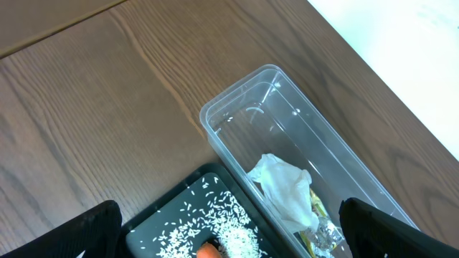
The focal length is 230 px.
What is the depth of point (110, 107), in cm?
37.3
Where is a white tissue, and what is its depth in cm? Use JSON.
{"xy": [284, 180], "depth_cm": 35.8}
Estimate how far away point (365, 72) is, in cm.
46.4
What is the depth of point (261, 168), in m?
0.37
